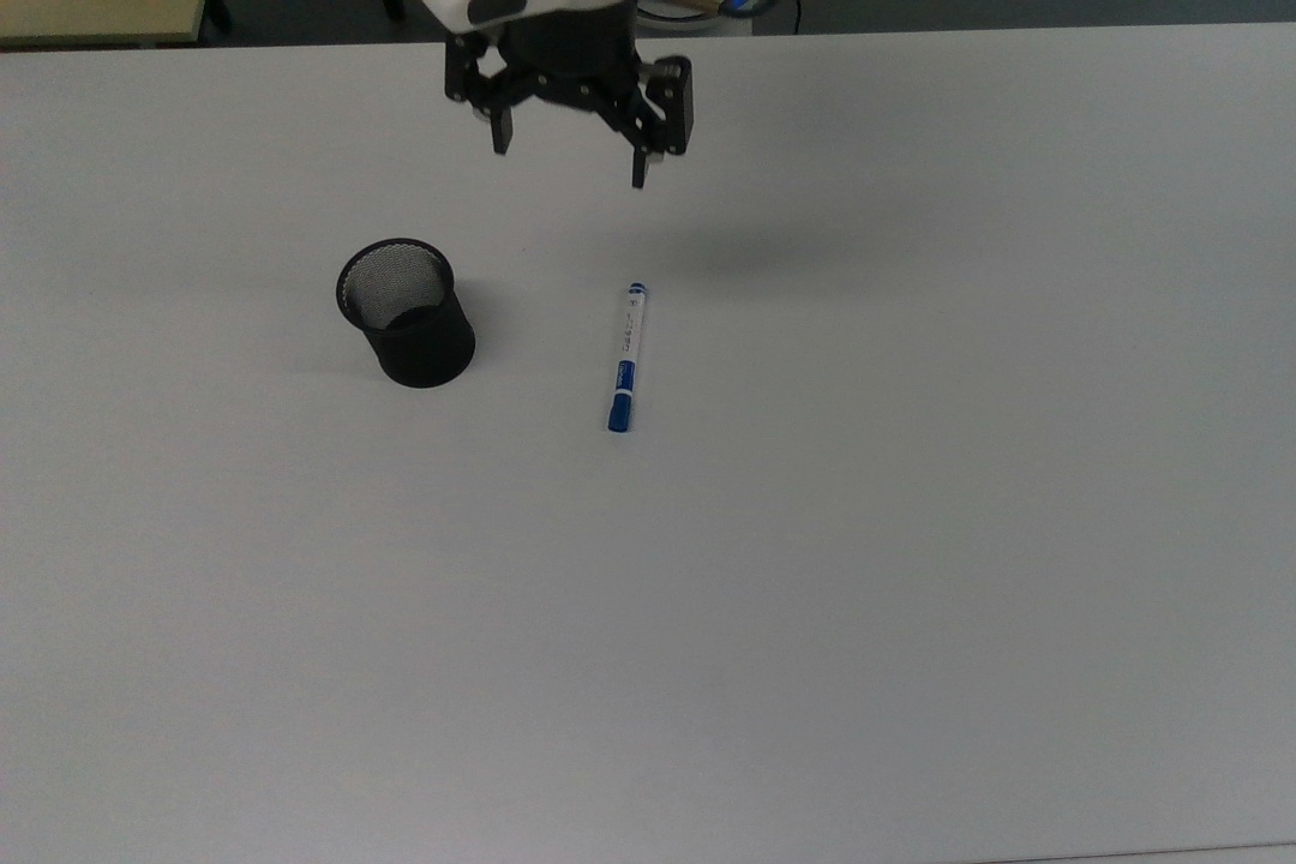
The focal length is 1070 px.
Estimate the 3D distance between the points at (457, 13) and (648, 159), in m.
0.19
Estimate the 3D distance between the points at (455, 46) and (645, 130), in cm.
12.0
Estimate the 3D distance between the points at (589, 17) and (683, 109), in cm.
10.3
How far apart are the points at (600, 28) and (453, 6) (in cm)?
8.7
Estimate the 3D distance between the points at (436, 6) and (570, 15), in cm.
7.5
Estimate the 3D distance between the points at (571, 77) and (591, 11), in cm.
7.5
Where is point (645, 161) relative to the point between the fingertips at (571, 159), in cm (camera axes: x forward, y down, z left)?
-2.3, 0.7, -5.2
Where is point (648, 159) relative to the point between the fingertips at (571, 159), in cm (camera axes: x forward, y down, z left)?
-2.5, 0.6, -5.4
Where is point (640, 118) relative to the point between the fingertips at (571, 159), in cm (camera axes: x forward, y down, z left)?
-3.6, -1.7, -5.0
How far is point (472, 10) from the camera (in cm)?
52.0
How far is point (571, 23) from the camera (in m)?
0.56
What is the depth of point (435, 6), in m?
0.51
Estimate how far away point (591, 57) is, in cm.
58.9
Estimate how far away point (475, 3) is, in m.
0.52
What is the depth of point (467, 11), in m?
0.52
